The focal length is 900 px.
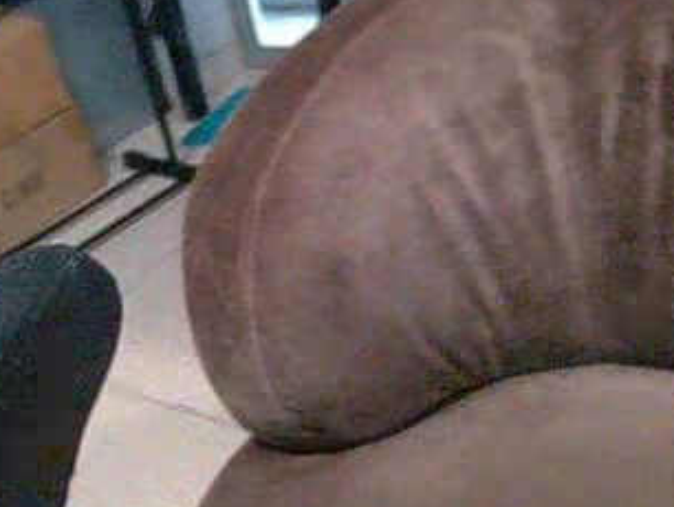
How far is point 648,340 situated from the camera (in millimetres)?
724

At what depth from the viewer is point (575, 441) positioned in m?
0.664

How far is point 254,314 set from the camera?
65.4cm

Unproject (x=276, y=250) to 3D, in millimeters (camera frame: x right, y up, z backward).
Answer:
(-43, 3, -649)

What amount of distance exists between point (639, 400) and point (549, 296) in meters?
0.104

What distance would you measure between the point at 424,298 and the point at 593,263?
0.137m

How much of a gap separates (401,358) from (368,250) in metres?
0.093

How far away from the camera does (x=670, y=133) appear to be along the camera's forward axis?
25.86 inches

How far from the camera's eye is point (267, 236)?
649 mm

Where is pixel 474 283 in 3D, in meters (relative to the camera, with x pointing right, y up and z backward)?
(0.108, -0.023, -0.708)

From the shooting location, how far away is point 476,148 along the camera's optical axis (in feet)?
2.243

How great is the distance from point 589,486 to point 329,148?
29.8 centimetres

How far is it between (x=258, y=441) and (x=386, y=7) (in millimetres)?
367

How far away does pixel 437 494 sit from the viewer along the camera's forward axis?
636 millimetres

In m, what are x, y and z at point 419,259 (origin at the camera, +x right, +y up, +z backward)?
(0.063, -0.003, -0.687)

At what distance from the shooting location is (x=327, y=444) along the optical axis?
0.705 meters

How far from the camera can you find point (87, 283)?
9.4cm

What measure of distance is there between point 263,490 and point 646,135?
1.283 feet
